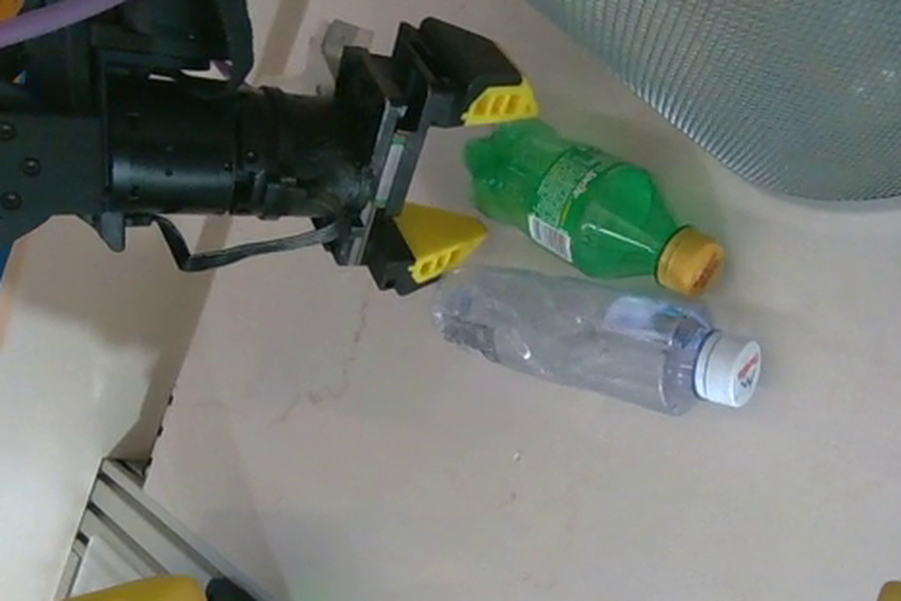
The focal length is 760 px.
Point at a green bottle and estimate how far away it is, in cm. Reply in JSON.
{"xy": [582, 203], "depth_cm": 36.9}
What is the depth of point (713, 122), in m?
0.291
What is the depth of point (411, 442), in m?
0.482
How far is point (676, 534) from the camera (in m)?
0.371
